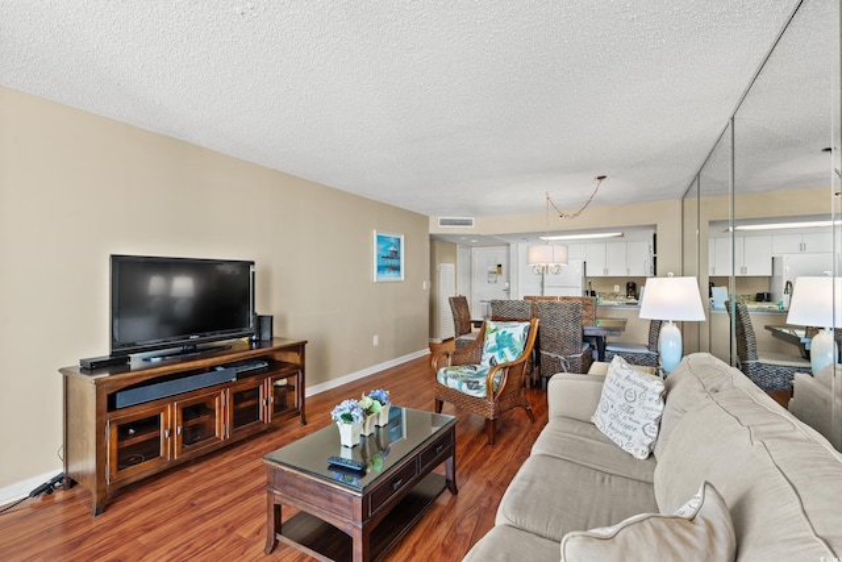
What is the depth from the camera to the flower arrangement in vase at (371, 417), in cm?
197.0
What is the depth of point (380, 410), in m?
2.05
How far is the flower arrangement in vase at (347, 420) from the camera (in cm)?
183.1
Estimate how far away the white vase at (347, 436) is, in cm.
183.0
